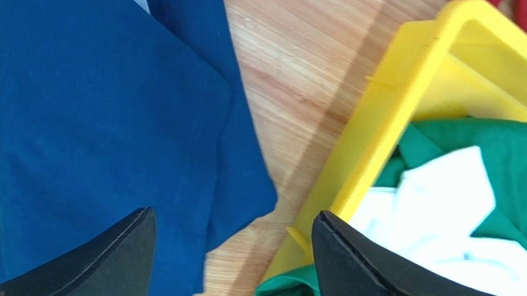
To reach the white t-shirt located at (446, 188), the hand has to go right.
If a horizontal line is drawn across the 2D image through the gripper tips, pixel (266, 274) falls below it.
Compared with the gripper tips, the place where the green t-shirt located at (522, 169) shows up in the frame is higher.
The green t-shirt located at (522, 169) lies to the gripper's right.
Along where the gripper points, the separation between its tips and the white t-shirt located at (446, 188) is 9.5 cm.
